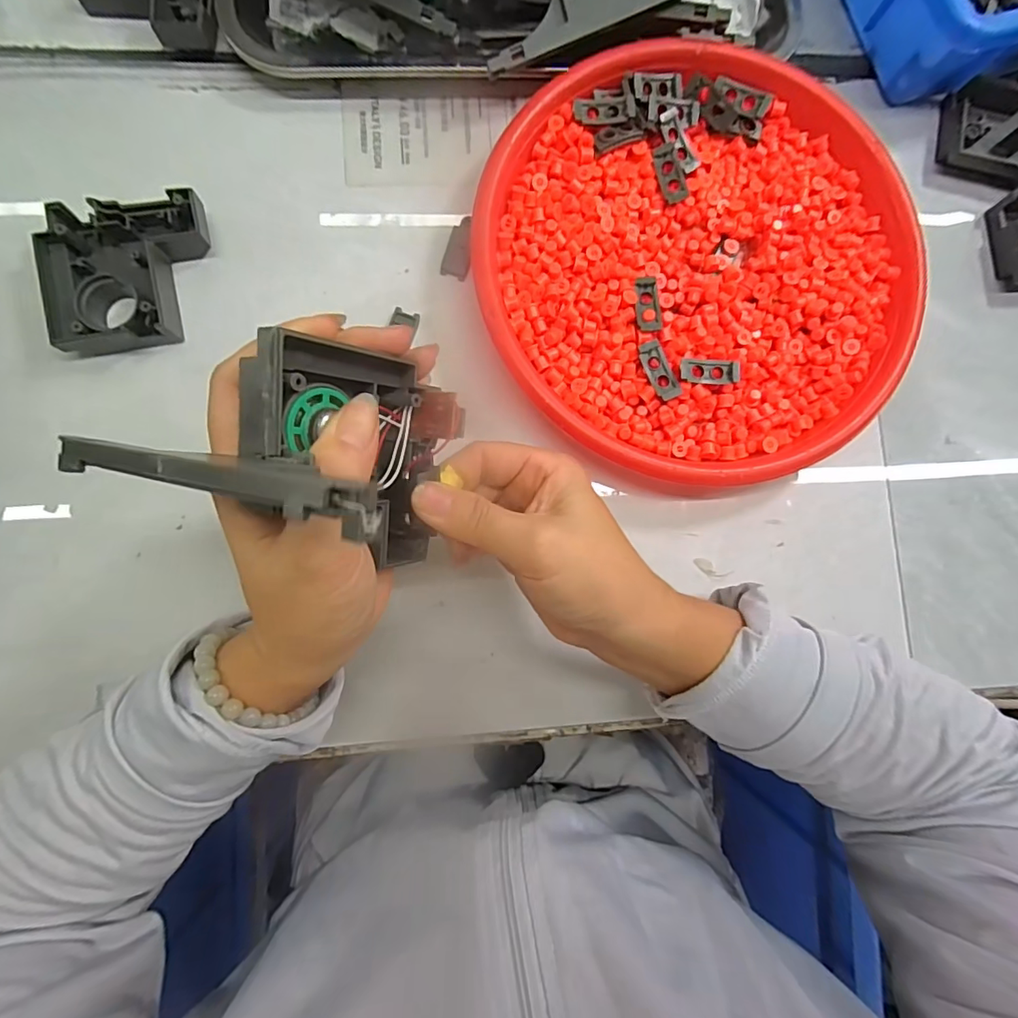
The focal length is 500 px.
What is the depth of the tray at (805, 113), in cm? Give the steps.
Opposite edges: (471, 263), (928, 263)
Physical size: about 26.5 cm
Size in pixels = 928 - 471 = 457 px
Distance from the camera = focal length * physical size / size in pixels = 500 * 26.5 / 457 = 29.0 cm
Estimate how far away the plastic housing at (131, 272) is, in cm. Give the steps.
Opposite edges: (33, 249), (210, 249)
Physical size: about 9.7 cm
Size in pixels = 210 - 33 = 177 px
Distance from the camera = focal length * physical size / size in pixels = 500 * 9.7 / 177 = 27.4 cm
